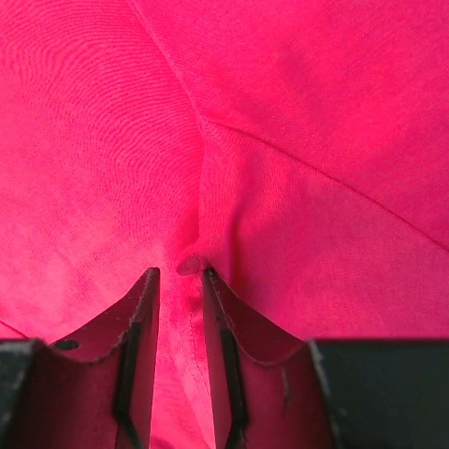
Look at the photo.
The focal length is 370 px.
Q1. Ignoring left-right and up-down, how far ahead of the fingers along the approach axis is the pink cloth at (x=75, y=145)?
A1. 4.4 cm.

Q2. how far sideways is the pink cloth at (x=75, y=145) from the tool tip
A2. 4.4 cm to the left.

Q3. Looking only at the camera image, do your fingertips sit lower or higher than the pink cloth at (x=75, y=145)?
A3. Lower.

